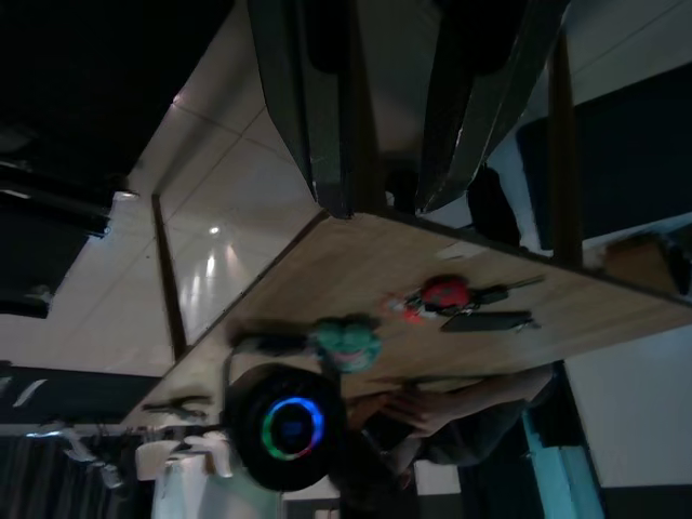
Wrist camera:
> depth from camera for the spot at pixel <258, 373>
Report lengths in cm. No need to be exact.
Seen from the camera, the spot at pixel <258, 373> lies at a depth of 45 centimetres.
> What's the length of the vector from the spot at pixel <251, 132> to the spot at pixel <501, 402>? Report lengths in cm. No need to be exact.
The spot at pixel <501, 402> lies at a distance from the spot at pixel <251, 132> of about 89 centimetres.
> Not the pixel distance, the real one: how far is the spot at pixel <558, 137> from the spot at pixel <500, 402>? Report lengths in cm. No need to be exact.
A string stretched from the spot at pixel <558, 137> to the spot at pixel <500, 402> would measure 52 centimetres.
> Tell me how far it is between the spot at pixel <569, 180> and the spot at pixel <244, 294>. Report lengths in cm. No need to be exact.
The distance from the spot at pixel <569, 180> to the spot at pixel <244, 294> is 60 centimetres.
